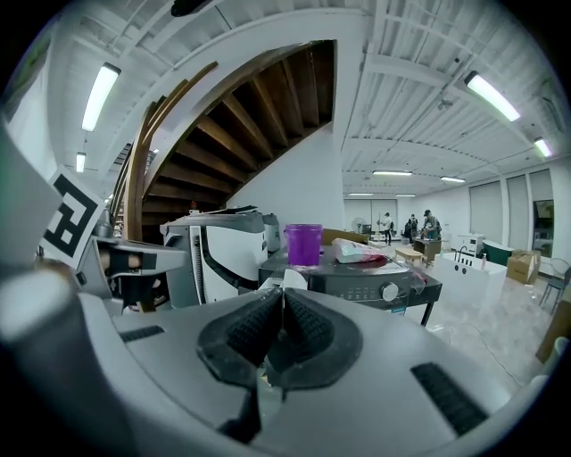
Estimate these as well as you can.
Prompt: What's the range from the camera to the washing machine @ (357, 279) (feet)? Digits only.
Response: 1.3

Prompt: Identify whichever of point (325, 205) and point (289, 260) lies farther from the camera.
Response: point (325, 205)

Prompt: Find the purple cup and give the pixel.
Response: (305, 243)

